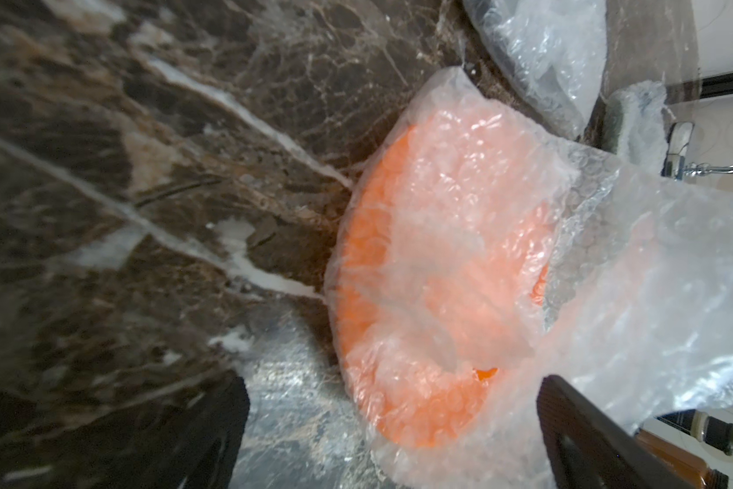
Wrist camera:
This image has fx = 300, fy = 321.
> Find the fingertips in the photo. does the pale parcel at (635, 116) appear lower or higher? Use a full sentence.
In the photo, the pale parcel at (635, 116) appears higher than the fingertips.
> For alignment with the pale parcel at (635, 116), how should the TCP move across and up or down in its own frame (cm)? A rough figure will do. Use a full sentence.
The sideways and vertical offset from the gripper's axis to the pale parcel at (635, 116) is 22 cm right and 5 cm up.
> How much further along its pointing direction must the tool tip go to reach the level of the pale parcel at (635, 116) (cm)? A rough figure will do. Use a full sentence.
Moving straight along its axis, the tool tip reaches the level of the pale parcel at (635, 116) after 21 cm.
